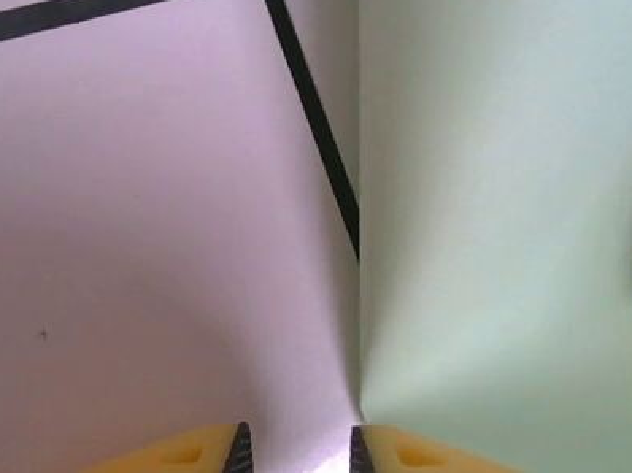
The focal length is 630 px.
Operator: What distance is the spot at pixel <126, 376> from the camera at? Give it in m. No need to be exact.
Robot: 0.09 m
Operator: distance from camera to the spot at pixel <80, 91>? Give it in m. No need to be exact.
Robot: 0.09 m
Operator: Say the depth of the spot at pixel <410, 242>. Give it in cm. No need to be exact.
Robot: 12 cm
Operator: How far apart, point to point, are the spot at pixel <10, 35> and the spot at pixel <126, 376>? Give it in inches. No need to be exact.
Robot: 2 in
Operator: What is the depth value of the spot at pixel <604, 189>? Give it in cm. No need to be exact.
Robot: 14 cm
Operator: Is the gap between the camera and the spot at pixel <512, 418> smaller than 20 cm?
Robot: yep
